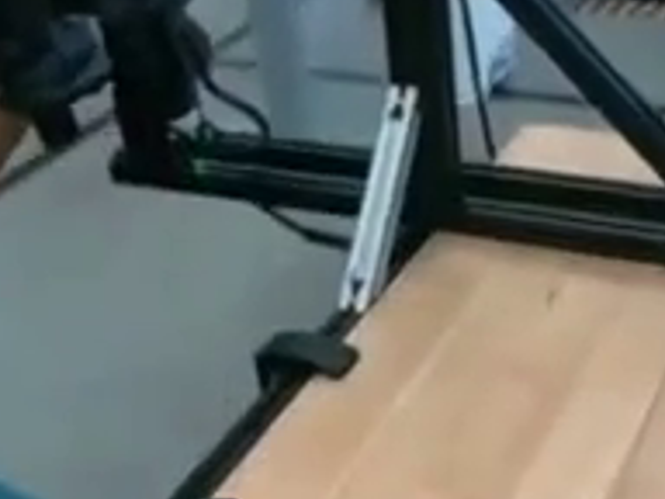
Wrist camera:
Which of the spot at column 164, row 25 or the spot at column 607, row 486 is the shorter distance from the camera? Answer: The spot at column 607, row 486
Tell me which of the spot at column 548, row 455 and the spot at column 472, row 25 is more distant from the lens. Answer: The spot at column 472, row 25
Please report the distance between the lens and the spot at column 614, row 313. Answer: 682 millimetres
